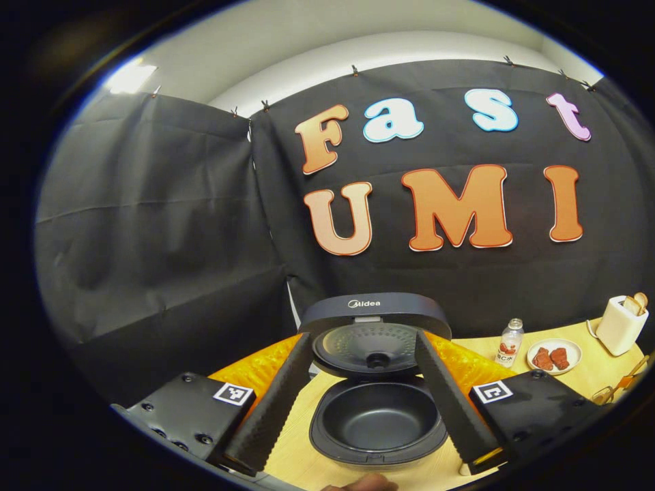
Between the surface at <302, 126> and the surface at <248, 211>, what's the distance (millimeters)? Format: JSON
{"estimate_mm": 545}
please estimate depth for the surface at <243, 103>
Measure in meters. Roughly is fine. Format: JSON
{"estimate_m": 1.10}
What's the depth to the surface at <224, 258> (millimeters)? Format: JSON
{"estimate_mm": 842}
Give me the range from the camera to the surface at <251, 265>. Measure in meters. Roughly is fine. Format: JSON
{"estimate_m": 0.96}
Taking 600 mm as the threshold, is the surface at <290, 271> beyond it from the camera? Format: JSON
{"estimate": true}
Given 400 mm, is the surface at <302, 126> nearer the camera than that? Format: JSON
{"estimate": false}
